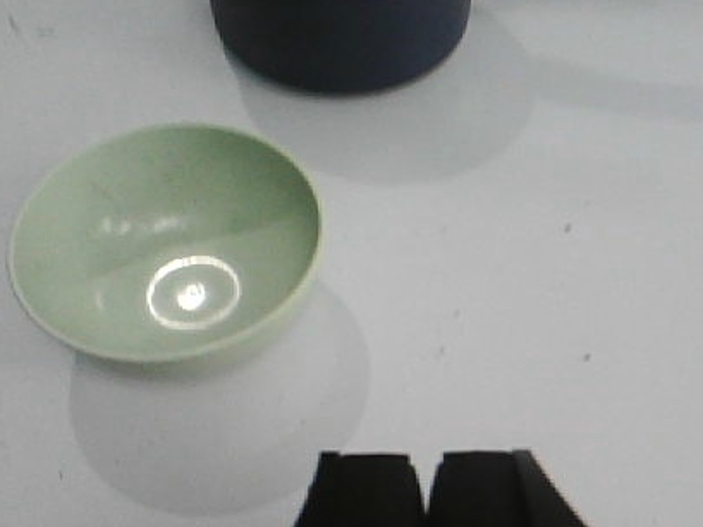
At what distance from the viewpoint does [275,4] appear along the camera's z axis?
1.520 ft

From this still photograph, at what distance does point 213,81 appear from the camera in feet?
1.720

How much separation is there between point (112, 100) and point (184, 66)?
49 millimetres

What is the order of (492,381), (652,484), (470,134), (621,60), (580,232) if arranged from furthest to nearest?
(621,60) → (470,134) → (580,232) → (492,381) → (652,484)

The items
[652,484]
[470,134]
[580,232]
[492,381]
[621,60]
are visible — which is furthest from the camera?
[621,60]

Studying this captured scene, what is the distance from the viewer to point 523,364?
16.01 inches

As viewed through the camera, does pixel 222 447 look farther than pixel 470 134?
No

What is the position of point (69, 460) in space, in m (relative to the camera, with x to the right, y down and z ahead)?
(-0.124, 0.087, 0.383)

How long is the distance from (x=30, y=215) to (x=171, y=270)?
0.074 m

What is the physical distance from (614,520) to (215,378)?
0.194 metres

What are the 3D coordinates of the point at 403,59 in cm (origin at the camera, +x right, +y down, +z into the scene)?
(3.0, -11.9, 49.7)

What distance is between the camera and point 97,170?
429 mm

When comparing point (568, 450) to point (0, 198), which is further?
point (0, 198)

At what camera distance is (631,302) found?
0.426 m

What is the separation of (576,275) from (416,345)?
95mm

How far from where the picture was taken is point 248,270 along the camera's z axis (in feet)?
1.458

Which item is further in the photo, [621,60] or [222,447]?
[621,60]

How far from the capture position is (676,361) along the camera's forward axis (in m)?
0.406

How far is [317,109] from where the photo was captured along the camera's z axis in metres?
0.511

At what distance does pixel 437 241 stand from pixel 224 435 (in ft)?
0.496

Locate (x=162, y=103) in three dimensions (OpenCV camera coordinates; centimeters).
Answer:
(-11.1, -9.4, 51.3)

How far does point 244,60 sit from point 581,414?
29.2cm

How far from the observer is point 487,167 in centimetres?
48.2
